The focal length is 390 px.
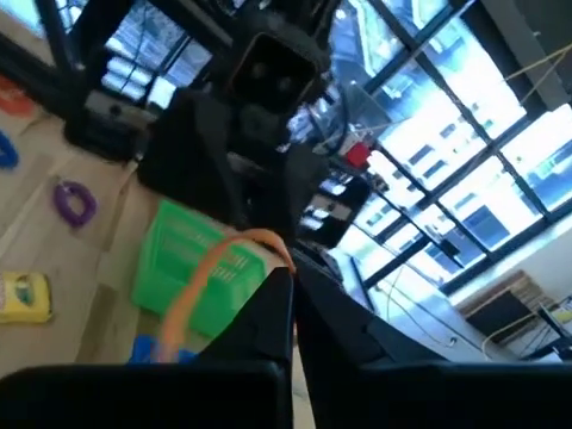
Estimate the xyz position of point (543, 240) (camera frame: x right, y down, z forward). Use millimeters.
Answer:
(2946, 294, 4569)

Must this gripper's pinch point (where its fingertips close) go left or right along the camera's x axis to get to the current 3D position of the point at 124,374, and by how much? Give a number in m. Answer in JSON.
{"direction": "left", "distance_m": 0.018}

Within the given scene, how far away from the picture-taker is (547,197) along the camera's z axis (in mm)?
4336

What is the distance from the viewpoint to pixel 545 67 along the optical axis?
346.5 cm

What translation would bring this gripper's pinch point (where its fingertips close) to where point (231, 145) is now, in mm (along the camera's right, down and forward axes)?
(-35, -58, 113)

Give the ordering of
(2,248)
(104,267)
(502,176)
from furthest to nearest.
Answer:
(502,176) → (104,267) → (2,248)

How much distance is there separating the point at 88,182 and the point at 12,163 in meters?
0.082

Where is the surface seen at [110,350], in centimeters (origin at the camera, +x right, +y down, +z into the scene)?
(-14.5, 11.3, 30.8)

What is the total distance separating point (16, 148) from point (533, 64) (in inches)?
160.92

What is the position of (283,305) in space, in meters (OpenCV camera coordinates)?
(-0.001, 0.019, 0.079)

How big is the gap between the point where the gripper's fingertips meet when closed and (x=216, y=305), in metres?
0.285

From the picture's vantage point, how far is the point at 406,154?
396.0cm

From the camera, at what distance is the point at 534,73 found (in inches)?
137.33

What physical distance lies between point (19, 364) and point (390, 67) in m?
3.708

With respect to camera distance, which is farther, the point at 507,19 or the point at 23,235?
the point at 507,19

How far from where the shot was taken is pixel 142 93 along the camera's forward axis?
204 mm

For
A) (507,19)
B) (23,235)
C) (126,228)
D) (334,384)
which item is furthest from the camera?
(507,19)

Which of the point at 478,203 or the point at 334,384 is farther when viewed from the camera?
the point at 478,203

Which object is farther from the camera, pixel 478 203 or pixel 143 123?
pixel 478 203

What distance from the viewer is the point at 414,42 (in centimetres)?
338.0

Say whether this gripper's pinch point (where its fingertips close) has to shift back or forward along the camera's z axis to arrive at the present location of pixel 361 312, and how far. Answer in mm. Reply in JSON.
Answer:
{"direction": "back", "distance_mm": 33}

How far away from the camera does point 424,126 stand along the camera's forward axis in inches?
150.33

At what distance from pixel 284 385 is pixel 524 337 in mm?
5738

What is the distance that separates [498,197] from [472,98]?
1250 millimetres

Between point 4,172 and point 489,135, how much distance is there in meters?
4.259

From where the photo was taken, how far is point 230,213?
0.156 meters

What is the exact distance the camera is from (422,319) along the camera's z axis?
13.234 feet
